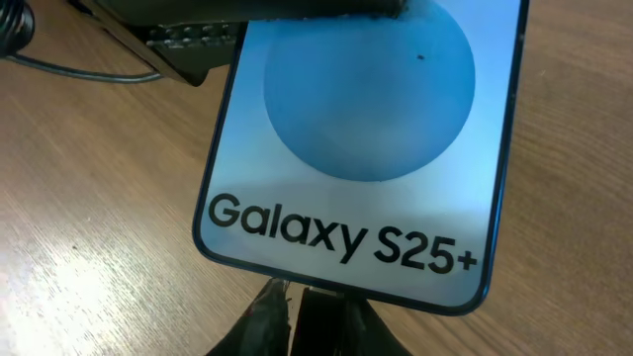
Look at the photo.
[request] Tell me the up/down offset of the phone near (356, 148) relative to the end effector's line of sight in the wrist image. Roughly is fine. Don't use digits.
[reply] four centimetres up
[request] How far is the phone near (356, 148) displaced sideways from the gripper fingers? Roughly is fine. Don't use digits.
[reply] one centimetre to the right
